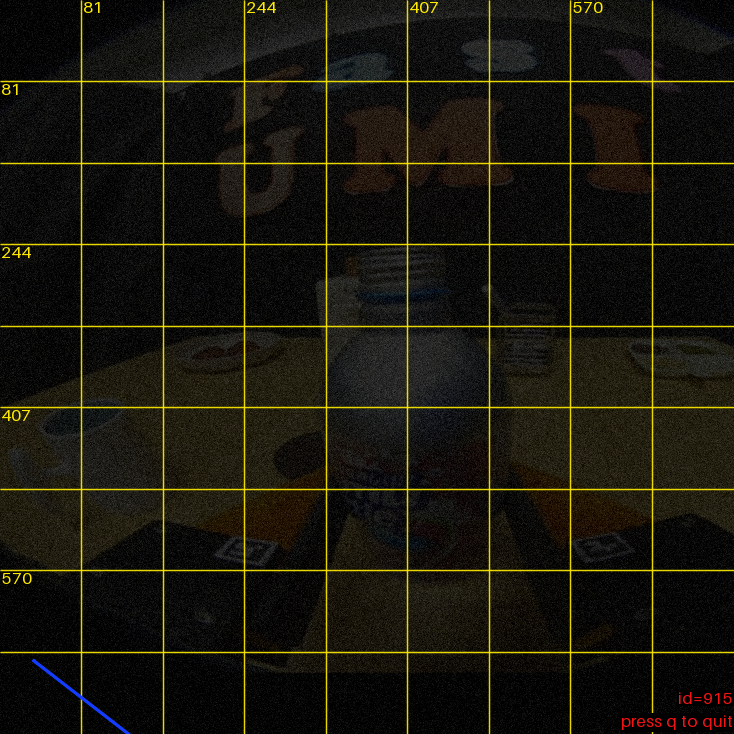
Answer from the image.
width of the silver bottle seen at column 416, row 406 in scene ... 62 mm
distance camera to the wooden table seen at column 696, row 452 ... 236 mm
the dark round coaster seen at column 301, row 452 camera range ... 303 mm
